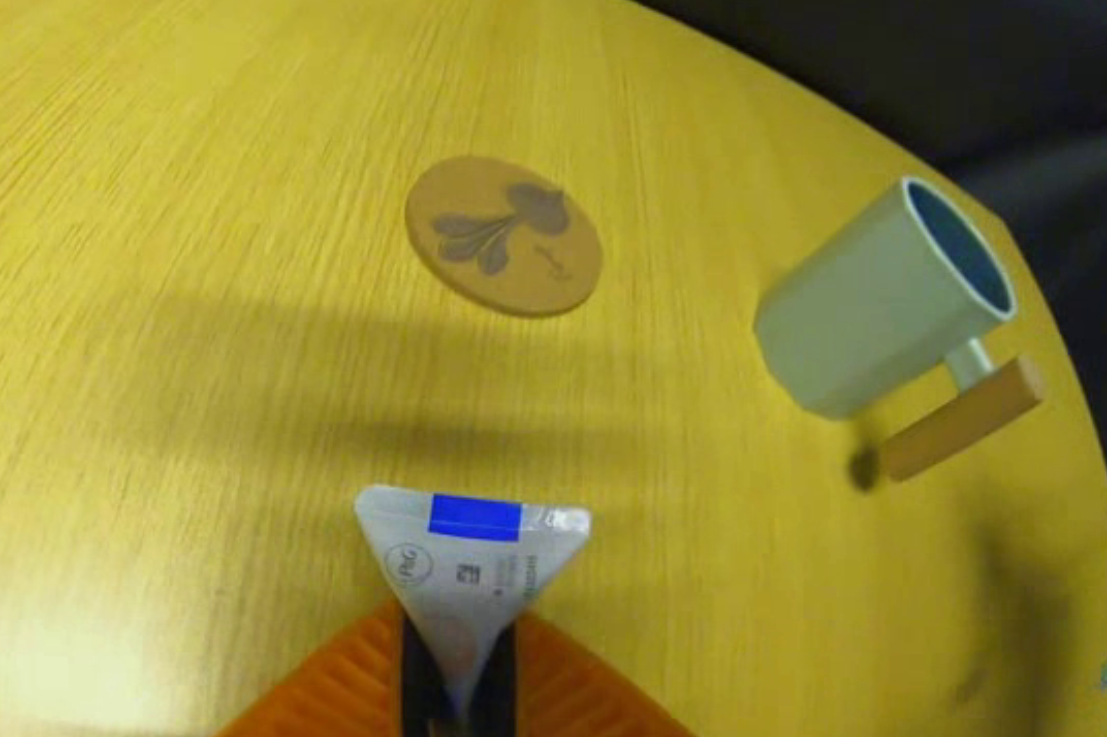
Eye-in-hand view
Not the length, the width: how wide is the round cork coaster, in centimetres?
9.0 cm.
